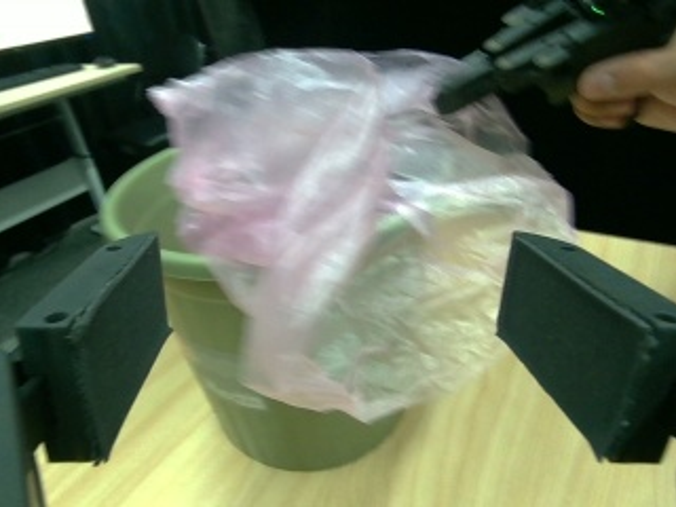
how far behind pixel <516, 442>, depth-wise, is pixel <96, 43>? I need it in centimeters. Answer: Around 163 cm.
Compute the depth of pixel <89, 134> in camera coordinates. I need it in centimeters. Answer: Around 204 cm.
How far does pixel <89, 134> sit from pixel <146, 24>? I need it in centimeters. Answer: Around 61 cm.
